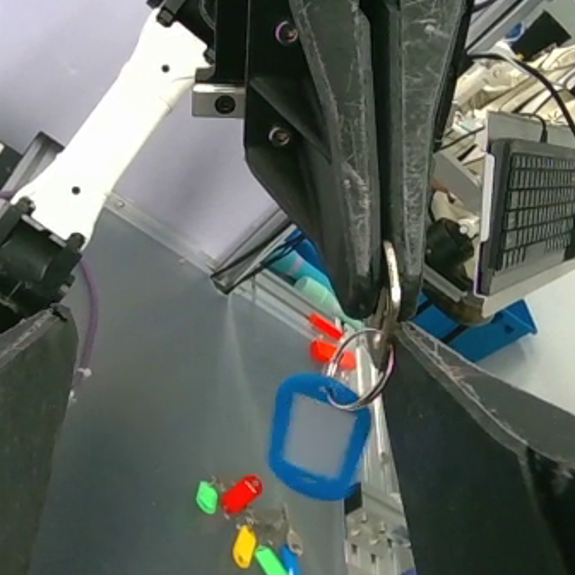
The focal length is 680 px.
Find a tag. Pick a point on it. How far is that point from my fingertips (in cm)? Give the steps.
Where the fingertips would meet: at (221, 326), depth ~ 14.9 cm
Tag: at (319, 438), depth ~ 14.2 cm
Forward = object depth - fingertip depth = 14.2 - 14.9 = -0.7 cm
Right of the fingertips ~ 2.1 cm
Down from the fingertips ~ 2.3 cm
Distance = sqrt(forward**2 + right**2 + down**2) = sqrt((-0.7)**2 + 2.1**2 + 2.3**2) = 3.2 cm
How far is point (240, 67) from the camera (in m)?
0.18
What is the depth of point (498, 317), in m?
2.60
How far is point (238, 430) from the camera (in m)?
0.74
